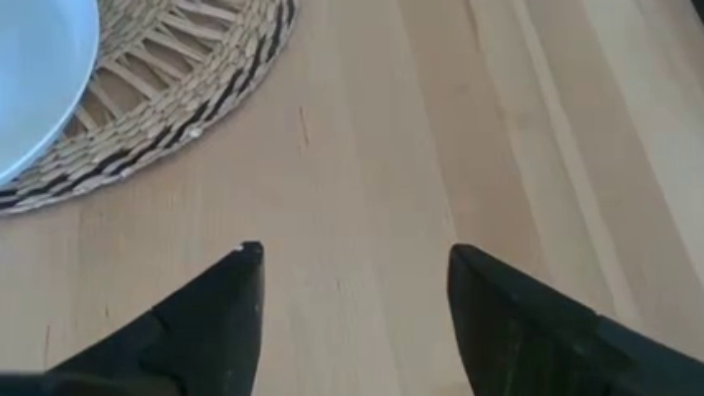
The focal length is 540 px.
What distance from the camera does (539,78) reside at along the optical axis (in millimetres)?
353

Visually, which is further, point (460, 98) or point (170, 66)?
point (460, 98)

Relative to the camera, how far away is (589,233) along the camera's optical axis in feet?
1.030

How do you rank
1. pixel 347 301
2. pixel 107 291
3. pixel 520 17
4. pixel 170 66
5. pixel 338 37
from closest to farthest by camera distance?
pixel 107 291
pixel 347 301
pixel 170 66
pixel 338 37
pixel 520 17

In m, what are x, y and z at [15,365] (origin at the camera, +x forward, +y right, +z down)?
(0.212, -0.141, 0.070)

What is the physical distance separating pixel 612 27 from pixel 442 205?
20.7 cm

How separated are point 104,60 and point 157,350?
0.832 ft

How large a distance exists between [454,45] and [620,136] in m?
0.120

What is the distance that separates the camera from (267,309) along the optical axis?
250mm

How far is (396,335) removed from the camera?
261mm

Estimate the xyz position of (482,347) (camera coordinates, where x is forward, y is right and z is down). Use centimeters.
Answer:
(9.4, 2.2, 2.6)

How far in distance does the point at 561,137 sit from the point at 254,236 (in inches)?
7.84

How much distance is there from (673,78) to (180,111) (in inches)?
13.12

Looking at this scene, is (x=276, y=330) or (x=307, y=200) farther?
(x=307, y=200)

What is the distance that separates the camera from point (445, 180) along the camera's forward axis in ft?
0.996

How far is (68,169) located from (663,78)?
15.03 inches

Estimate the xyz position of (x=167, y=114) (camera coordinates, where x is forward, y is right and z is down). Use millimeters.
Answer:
(270, -96, -43)

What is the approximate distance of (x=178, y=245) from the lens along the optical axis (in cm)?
25.1

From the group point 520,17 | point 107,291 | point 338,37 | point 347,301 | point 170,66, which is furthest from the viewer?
point 520,17

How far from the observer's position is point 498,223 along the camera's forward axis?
0.301m

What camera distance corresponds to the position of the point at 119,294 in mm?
235

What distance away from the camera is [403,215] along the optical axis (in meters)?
0.288
